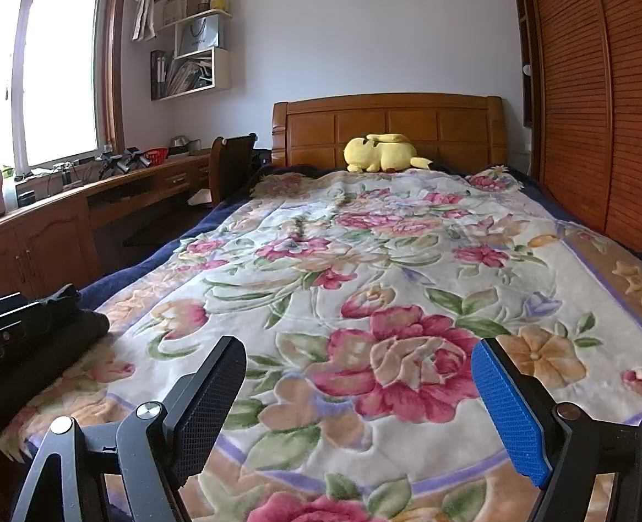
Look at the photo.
distance camera to point [146, 87] ... 6.4 feet
point [350, 1] to point [254, 20] straight line ... 2.1 feet
camera-to-point [350, 1] distance ... 5.5 feet
range point [146, 87] to point [203, 55] ... 1.5 feet
deeper object, point [170, 119] vs point [431, 99] ... point [170, 119]
depth of point [203, 55] ... 6.2 feet
point [431, 99] distance from point [170, 119] ... 5.9 feet
